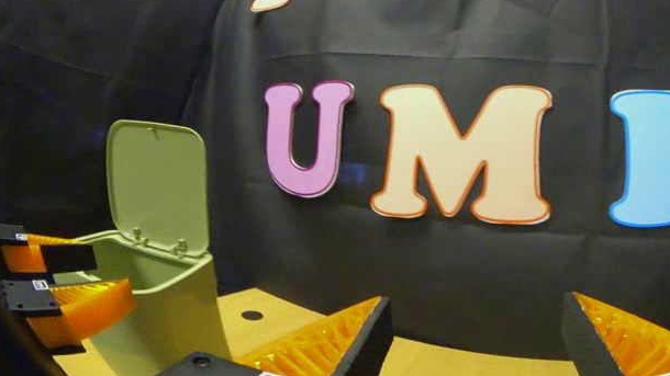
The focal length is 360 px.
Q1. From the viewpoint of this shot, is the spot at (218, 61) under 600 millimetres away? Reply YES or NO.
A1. NO

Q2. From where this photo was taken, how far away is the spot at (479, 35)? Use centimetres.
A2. Looks like 64.0 centimetres.

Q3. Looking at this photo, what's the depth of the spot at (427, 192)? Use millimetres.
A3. About 676 millimetres.

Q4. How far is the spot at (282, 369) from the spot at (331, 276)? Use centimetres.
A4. My estimate is 74.6 centimetres.

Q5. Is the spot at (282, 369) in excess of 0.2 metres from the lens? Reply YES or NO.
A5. NO

